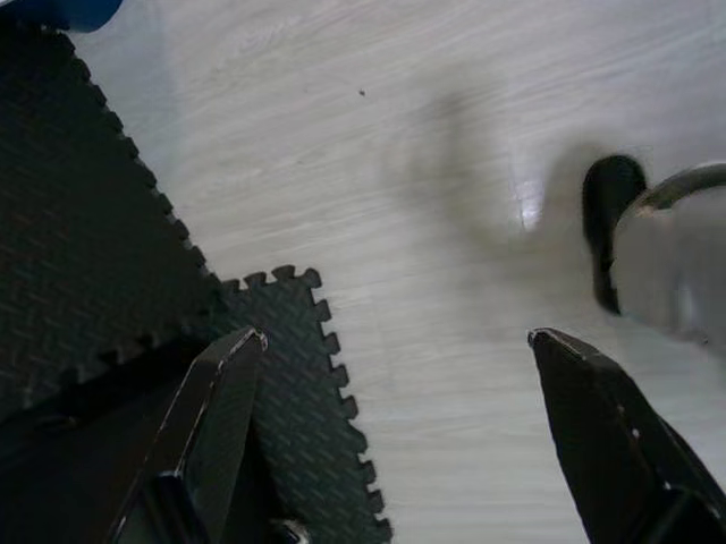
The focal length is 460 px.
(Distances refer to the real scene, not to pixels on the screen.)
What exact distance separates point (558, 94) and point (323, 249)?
14.46 inches

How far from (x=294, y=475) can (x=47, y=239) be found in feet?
1.633

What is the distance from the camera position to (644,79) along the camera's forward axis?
0.533 meters

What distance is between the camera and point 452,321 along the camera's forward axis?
65.4cm

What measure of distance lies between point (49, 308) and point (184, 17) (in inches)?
17.60

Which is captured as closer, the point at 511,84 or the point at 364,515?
the point at 511,84

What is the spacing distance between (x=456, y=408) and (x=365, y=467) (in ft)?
0.578

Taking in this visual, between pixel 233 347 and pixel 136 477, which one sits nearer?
pixel 136 477

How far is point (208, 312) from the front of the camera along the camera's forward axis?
2.340ft

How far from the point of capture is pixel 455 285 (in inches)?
25.28

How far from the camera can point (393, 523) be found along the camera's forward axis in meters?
0.737

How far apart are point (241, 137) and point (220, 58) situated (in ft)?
0.376

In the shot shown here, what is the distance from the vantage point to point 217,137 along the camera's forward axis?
2.280 feet

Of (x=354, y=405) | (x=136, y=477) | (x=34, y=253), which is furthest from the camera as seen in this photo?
(x=354, y=405)

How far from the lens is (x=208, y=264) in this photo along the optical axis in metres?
0.744

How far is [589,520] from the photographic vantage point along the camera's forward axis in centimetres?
8.3

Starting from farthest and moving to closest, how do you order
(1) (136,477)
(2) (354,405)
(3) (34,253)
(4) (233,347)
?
1. (2) (354,405)
2. (3) (34,253)
3. (4) (233,347)
4. (1) (136,477)

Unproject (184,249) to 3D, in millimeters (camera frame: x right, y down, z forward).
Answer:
(-288, -31, 732)

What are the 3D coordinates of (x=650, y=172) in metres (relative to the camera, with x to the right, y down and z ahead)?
(0.338, -0.115, 0.550)

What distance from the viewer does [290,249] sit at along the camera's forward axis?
2.280 ft

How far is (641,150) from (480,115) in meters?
0.194

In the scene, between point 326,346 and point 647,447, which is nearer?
point 647,447

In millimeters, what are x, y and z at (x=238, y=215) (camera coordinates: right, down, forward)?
(-196, -82, 710)
